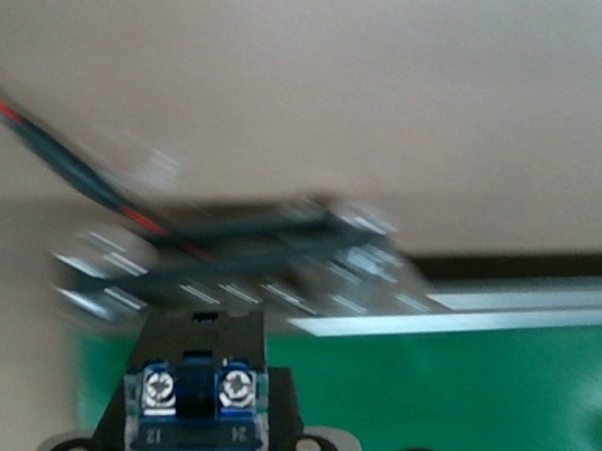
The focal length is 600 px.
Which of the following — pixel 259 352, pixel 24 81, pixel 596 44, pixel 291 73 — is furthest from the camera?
pixel 596 44

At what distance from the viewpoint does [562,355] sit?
0.258 m

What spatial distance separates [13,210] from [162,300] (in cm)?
8.9

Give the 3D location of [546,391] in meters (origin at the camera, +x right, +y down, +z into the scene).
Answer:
(0.101, 0.068, 0.264)

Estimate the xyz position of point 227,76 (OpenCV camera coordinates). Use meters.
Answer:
(-0.030, -0.062, 0.244)

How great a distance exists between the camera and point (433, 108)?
272 mm

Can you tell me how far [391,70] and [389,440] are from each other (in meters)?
0.154

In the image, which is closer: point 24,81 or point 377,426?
point 24,81

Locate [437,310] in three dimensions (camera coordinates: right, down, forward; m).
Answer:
(0.052, 0.032, 0.239)

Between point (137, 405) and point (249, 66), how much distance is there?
6.49 inches

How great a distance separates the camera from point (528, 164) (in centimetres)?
29.6

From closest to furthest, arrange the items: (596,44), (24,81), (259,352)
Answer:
(259,352) → (24,81) → (596,44)

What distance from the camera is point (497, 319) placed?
0.796 ft

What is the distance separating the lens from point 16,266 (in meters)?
0.259

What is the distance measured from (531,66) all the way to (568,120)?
35 millimetres

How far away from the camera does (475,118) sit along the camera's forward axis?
279 mm

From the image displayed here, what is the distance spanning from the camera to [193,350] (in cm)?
11.9

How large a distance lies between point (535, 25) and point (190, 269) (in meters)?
0.183

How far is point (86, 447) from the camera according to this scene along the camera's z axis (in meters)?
0.119

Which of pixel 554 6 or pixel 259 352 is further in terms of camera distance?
pixel 554 6

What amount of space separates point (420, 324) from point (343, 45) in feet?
0.380

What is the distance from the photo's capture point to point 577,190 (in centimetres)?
30.9

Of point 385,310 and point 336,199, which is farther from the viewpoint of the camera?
point 336,199
